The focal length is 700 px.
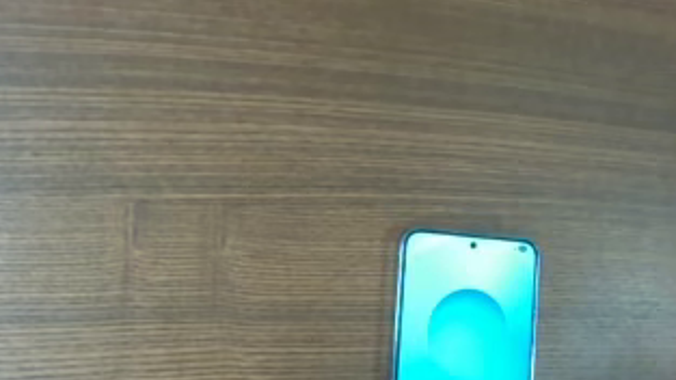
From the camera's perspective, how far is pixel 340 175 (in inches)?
12.77

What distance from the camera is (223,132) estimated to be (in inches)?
12.34

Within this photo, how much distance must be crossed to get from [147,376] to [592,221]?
0.23 m

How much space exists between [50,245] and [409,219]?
15.5 cm

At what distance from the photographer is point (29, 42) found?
299 mm

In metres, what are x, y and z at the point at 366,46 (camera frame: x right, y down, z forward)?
(0.014, -0.067, 0.336)

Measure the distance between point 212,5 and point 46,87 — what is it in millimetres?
79

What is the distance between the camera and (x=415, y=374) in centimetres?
31.3

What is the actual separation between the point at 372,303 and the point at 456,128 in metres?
0.10

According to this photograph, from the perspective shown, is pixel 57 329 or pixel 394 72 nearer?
pixel 57 329

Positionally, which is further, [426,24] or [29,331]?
[426,24]

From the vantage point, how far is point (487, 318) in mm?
324

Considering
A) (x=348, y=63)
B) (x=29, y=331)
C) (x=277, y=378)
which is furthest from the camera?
(x=348, y=63)

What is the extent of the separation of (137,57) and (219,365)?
0.14 m

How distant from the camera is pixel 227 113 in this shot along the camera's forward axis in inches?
12.41

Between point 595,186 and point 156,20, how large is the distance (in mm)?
228

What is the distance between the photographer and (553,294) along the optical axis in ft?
1.13

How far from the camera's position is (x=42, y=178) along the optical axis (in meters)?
0.29

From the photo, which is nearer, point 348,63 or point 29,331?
point 29,331

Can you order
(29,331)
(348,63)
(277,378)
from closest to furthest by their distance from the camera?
(29,331) < (277,378) < (348,63)

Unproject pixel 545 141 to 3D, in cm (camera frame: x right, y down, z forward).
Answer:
(10.6, -2.5, 35.5)

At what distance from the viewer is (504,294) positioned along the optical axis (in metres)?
0.33

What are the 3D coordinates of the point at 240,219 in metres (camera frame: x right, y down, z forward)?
(-0.042, 0.013, 0.310)
